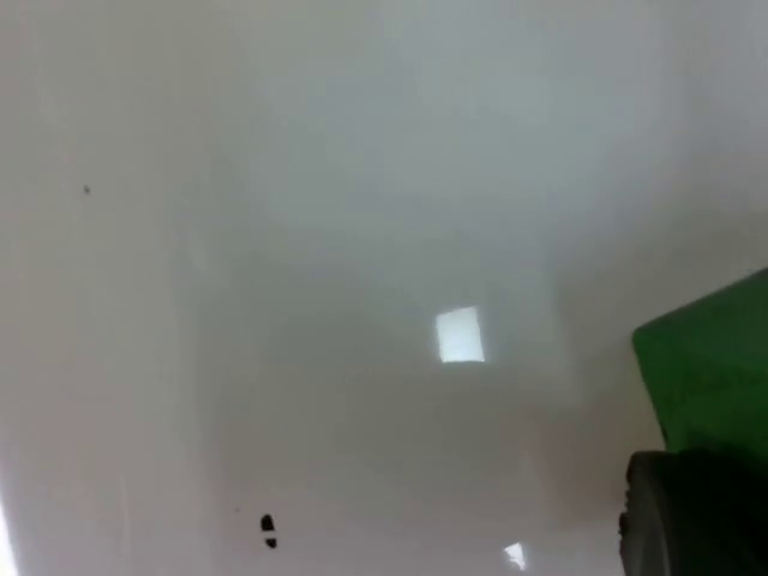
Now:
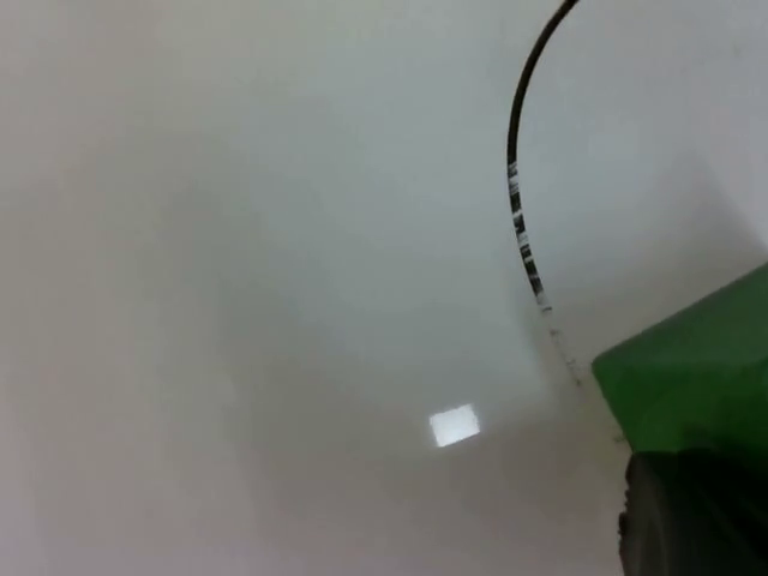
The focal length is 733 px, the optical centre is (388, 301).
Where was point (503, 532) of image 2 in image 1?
out of view
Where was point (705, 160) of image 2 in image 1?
out of view
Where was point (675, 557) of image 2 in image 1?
on the gripper
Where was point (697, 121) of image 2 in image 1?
out of view
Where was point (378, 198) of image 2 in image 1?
out of view
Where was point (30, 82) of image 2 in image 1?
out of view
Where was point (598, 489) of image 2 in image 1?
out of view
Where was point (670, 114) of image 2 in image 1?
out of view
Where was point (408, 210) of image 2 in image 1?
out of view
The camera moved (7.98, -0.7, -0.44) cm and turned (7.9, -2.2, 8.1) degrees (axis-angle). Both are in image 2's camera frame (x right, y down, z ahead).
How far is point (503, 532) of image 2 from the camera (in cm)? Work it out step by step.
In image 1: out of view, so can't triangulate
Depth by eye ≈ 14.6 cm
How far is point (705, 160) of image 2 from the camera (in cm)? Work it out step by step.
In image 1: out of view, so can't triangulate
Depth by eye ≈ 16.4 cm
